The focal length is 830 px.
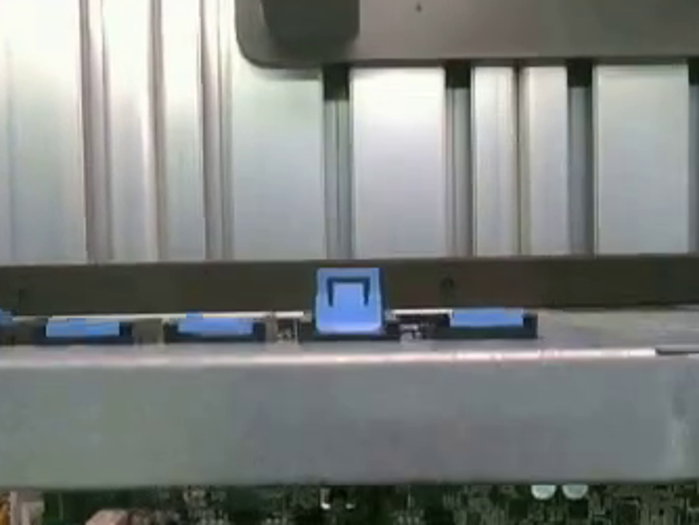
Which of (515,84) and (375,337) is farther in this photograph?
(515,84)

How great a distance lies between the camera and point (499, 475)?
0.101 metres

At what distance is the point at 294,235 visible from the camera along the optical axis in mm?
269

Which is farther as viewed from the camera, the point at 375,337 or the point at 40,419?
the point at 375,337

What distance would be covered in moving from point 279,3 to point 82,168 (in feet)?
0.277

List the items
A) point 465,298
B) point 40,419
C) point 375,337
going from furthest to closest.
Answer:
1. point 465,298
2. point 375,337
3. point 40,419

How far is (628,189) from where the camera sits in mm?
272

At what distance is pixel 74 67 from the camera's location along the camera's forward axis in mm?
270

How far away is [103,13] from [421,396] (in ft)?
0.703

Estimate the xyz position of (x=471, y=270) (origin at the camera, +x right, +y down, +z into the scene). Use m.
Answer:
(0.038, 0.003, 0.256)

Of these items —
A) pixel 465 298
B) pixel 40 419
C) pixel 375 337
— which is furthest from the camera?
pixel 465 298

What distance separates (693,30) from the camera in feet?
0.885

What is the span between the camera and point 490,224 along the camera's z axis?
0.271m

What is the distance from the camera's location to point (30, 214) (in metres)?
0.268

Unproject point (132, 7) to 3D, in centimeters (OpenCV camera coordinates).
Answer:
(-7.0, -8.2, 27.1)

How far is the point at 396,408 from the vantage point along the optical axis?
101 mm

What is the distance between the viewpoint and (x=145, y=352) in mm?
107

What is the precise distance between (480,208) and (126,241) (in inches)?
4.55

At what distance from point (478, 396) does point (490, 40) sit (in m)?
0.191

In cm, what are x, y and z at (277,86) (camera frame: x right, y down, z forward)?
(-2.3, -5.6, 27.1)

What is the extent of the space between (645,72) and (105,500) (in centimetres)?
21.9

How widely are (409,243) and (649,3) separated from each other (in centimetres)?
10.8
